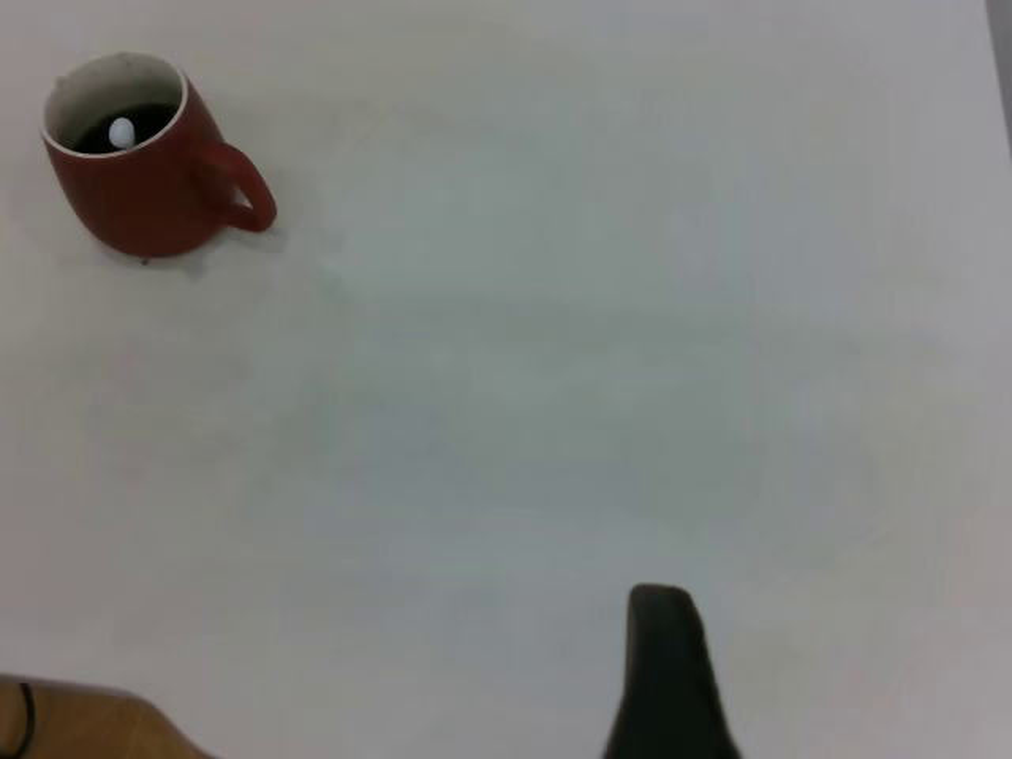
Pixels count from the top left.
**Question:** Assuming the axes x right, y down, z forward, what is the location of the red cup in centimetres relative to the camera?
**Answer:** (-18.9, -10.5, 53.7)

**Question:** Along the camera axes (x right, y down, z forward), how far is the handle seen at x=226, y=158 from the camera in each direction? Give signed values in centimetres.
**Answer:** (-14.9, -12.6, 53.4)

